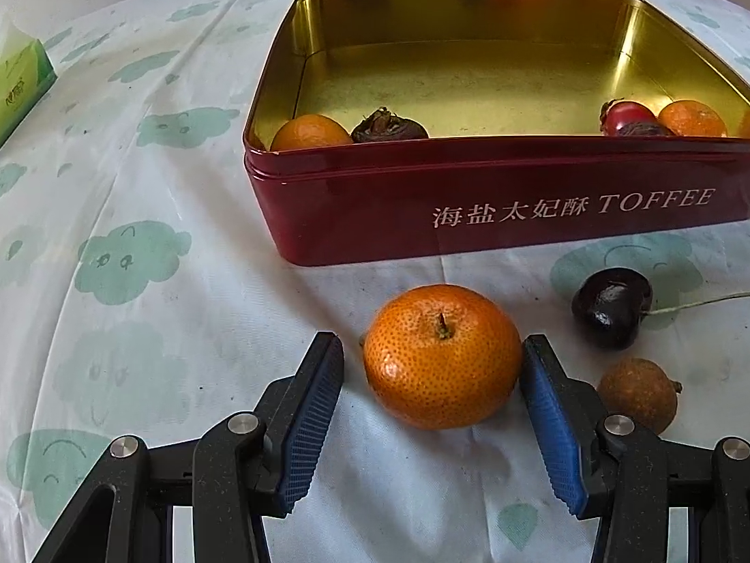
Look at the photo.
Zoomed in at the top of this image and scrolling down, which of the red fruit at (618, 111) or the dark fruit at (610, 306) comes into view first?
The red fruit
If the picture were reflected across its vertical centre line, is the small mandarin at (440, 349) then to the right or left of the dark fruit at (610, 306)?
Right
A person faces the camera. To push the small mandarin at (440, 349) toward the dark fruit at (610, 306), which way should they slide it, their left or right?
Left
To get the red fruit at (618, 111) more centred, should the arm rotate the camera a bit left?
No
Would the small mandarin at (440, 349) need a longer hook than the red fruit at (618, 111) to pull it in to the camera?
No
